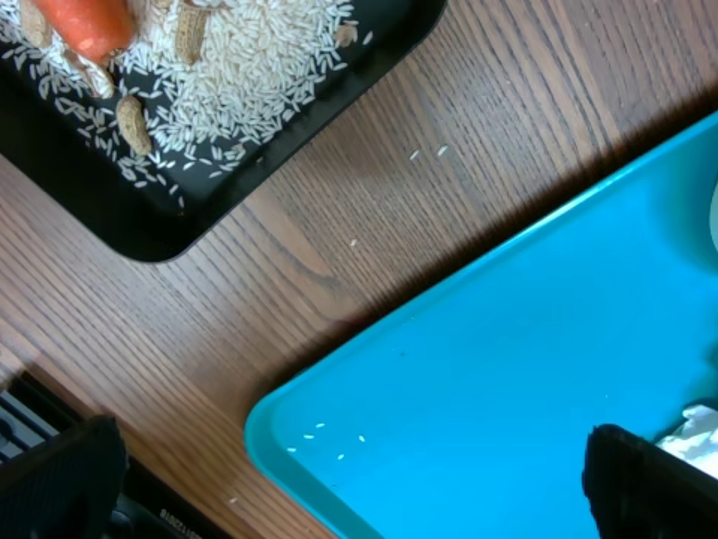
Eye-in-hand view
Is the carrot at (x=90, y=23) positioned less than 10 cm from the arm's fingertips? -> no
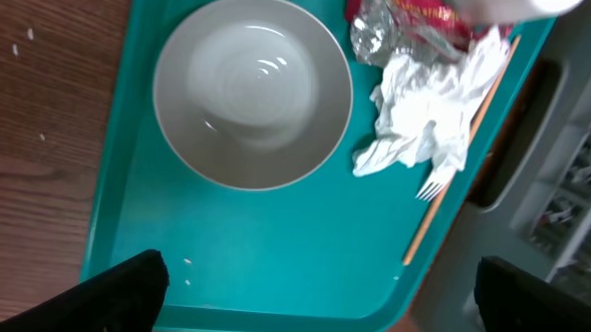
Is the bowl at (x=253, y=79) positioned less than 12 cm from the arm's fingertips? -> no
